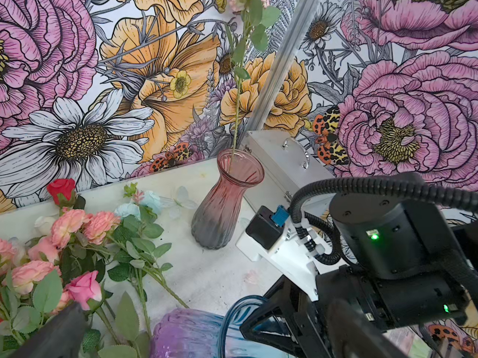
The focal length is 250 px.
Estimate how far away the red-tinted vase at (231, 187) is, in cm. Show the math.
Physical size: about 22.8 cm
Edge pixels: (207, 248), (246, 152)
Apparent size = sqrt((246 - 207)^2 + (248 - 152)^2) = 104 px
Depth = focal length * physical size / apparent size = 250 * 22.8 / 104 = 54.8 cm
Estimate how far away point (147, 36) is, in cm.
49.0
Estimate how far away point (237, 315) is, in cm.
30.0
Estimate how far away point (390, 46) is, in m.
0.57
